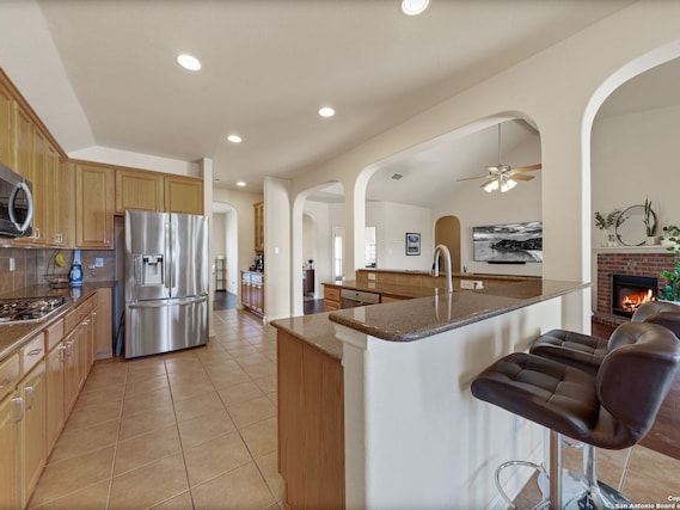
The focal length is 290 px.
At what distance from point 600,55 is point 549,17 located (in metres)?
0.39

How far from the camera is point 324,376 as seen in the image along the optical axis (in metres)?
1.09

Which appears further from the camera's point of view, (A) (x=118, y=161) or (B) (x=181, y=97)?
(A) (x=118, y=161)

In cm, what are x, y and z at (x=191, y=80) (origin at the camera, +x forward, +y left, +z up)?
(230, 117, 137)

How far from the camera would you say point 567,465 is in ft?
5.60

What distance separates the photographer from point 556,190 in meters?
1.98

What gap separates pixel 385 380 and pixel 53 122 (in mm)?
3641

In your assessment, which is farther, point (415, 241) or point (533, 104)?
point (415, 241)

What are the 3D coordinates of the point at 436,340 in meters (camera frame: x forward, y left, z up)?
(1.08, -0.35, -0.31)

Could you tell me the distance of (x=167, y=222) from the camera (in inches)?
136

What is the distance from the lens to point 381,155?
132 inches

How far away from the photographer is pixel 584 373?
120 centimetres

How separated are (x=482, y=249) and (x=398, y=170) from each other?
2.92m

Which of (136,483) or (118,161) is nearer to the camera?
(136,483)

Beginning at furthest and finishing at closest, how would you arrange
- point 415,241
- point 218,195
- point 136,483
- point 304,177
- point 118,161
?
point 415,241, point 218,195, point 304,177, point 118,161, point 136,483

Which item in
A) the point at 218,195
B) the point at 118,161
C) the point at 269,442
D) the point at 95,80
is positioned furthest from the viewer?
the point at 218,195

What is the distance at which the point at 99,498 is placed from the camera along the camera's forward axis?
4.74 ft

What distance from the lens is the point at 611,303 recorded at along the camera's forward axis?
15.4 feet

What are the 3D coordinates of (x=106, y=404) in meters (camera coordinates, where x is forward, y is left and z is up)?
(2.34, 1.87, -1.20)

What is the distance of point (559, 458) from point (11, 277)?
396cm

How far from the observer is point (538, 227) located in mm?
6244

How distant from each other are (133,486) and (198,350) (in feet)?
7.40

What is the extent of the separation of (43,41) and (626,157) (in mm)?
6647
